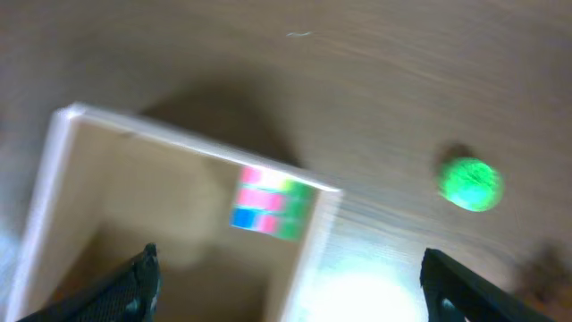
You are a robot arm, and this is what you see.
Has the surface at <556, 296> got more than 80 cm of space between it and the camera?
Nope
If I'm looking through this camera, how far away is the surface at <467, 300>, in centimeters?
7.0
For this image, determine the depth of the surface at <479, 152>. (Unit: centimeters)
33.3
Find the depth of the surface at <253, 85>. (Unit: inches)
11.7
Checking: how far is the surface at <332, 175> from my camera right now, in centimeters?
31.6
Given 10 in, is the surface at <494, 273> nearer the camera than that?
Nope
